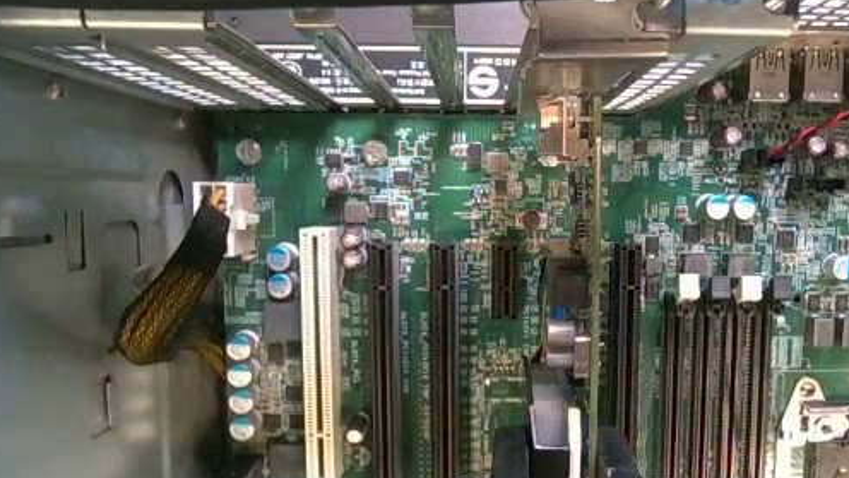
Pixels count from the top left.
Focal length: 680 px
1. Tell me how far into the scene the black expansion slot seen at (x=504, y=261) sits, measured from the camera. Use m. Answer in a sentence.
Along the camera's viewing axis, the black expansion slot seen at (x=504, y=261) is 0.225 m out.
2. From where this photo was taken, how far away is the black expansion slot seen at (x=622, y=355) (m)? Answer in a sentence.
The distance between the lens and the black expansion slot seen at (x=622, y=355) is 0.228 m.
